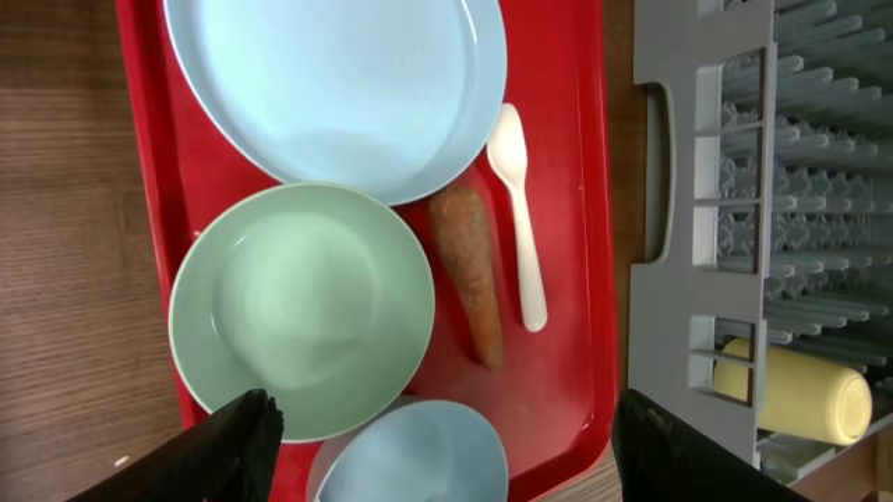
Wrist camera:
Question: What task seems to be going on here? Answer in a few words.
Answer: Moving dishes between tray and rack

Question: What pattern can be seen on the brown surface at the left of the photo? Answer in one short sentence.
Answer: It has a wood grain pattern with darker and lighter streaks.

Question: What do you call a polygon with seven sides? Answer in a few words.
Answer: A heptagon

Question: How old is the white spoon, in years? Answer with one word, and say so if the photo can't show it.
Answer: Unknown

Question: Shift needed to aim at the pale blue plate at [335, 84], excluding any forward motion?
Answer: Left 6.1 cm, up 4.6 cm.

